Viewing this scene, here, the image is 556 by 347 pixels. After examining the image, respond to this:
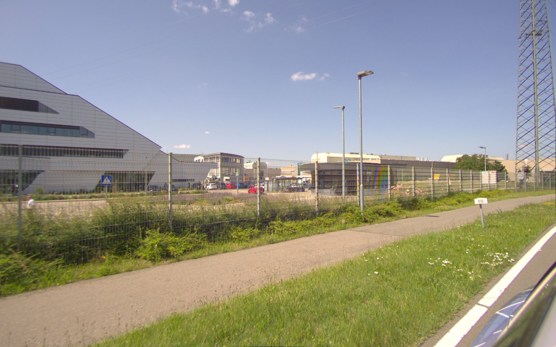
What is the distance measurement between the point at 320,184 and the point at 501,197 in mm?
17038

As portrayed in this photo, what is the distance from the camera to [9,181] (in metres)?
4.67

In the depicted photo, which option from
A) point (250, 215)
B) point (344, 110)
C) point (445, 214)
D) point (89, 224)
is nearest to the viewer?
point (89, 224)

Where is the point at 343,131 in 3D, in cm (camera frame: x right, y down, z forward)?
(356, -191, 1471)

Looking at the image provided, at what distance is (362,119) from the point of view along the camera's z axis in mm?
10341

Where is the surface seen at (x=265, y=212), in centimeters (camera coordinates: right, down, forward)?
(-24, 113, 808)

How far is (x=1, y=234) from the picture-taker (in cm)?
468

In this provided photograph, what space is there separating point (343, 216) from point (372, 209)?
72.2 inches

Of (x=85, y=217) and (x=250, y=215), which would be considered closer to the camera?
(x=85, y=217)

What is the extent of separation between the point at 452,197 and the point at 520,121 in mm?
42457

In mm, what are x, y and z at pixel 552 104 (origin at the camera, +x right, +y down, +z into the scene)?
(43213, -9806, 44735)

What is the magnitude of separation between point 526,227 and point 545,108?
54.1 m

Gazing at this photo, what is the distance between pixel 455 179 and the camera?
18704 mm

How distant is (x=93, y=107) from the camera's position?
5828cm

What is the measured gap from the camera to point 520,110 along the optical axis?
4674 cm

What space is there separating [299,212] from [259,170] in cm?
205

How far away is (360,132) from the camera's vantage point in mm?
10253

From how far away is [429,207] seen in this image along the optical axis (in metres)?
13.9

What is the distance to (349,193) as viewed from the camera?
11.2 meters

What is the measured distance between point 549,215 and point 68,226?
14.2 m

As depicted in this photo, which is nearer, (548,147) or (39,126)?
(548,147)

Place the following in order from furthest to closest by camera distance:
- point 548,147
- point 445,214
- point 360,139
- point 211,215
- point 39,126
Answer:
1. point 39,126
2. point 548,147
3. point 445,214
4. point 360,139
5. point 211,215
